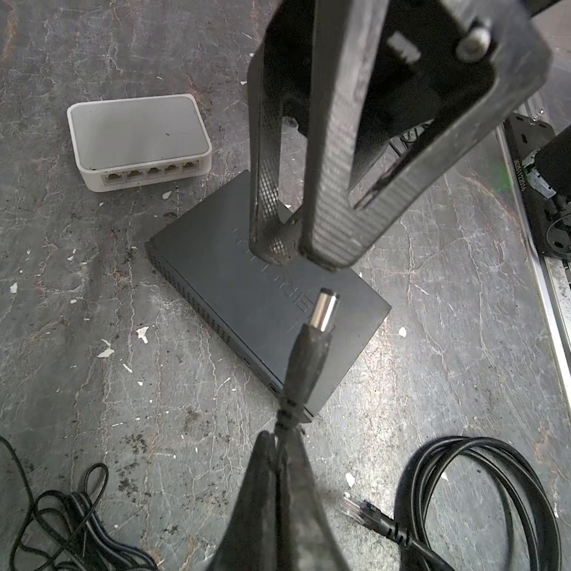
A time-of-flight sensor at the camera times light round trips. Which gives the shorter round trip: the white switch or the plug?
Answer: the plug
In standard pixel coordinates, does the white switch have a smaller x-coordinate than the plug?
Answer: yes
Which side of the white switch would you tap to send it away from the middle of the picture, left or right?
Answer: right
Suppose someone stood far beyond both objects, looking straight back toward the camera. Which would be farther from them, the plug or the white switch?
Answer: the plug
